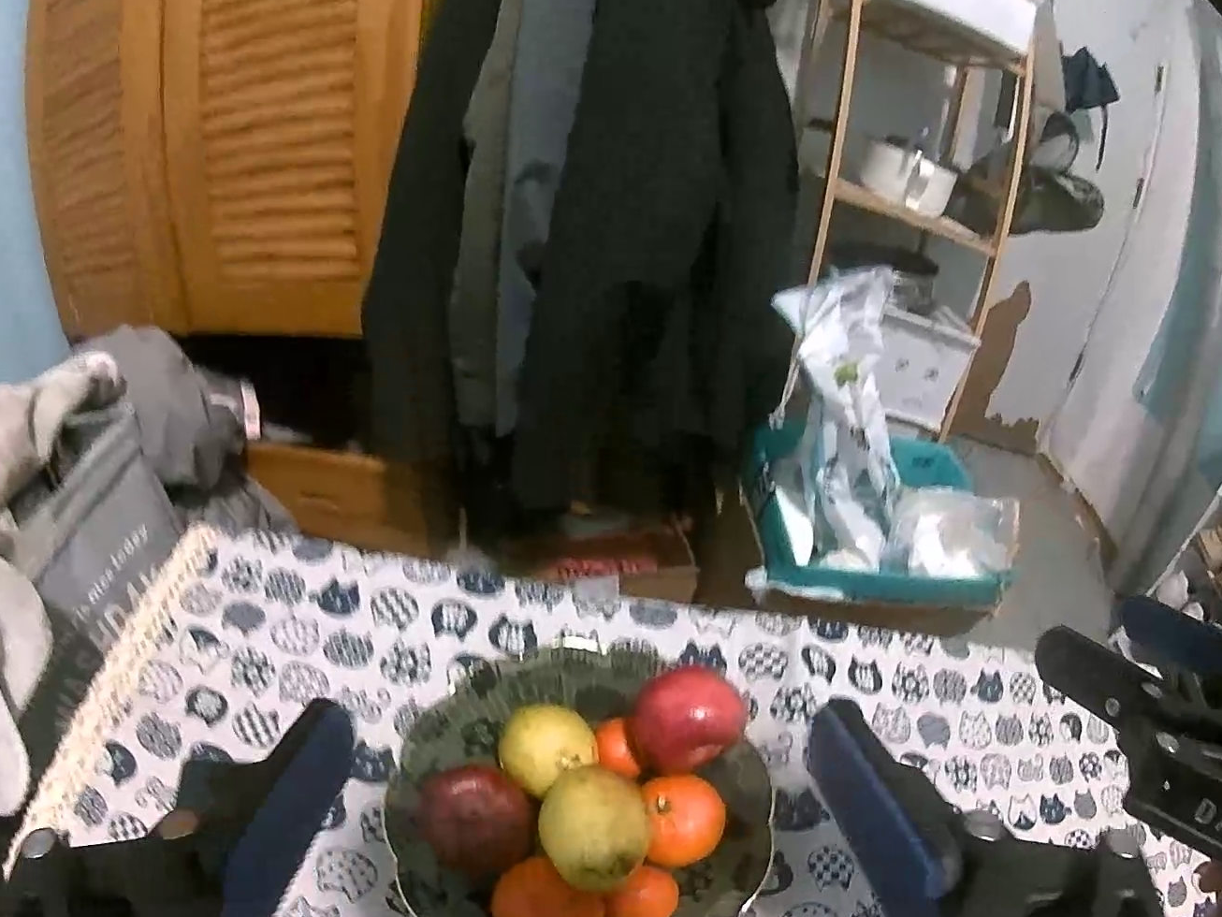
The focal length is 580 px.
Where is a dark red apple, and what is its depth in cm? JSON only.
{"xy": [688, 717], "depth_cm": 32.4}
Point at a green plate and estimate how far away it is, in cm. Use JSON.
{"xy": [594, 683], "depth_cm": 43.7}
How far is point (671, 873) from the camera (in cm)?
33.6
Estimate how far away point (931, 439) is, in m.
0.792
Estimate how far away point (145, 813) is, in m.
0.301
